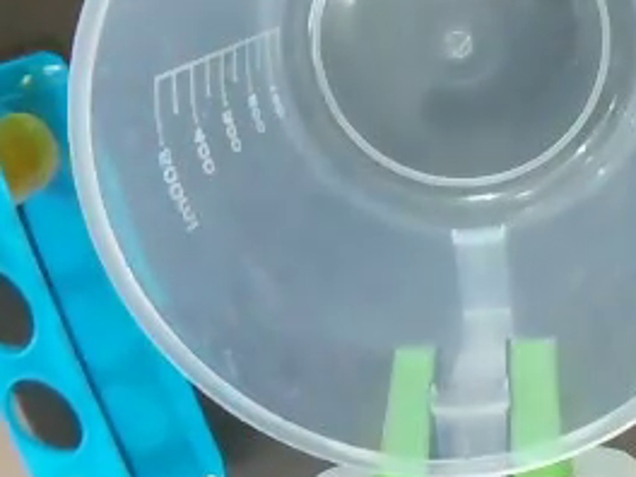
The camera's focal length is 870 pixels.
1. Tell me the distance between the spot at pixel (567, 326) and the blue rack located at (85, 369).
[A] 16 cm
[B] 40 cm
[C] 26 cm
A
2. Between the spot at pixel (502, 386) and the blue rack located at (85, 369), how much farther out is the latter?
[A] 22 cm
[B] 13 cm
B
3. Looking at this photo, is the spot at pixel (32, 8) or the spot at pixel (567, 326) farther from where the picture was taken?
[A] the spot at pixel (567, 326)
[B] the spot at pixel (32, 8)
B
4. depth of the spot at pixel (357, 287)
[A] 16 cm
[B] 29 cm
[C] 93 cm
[D] 52 cm
A
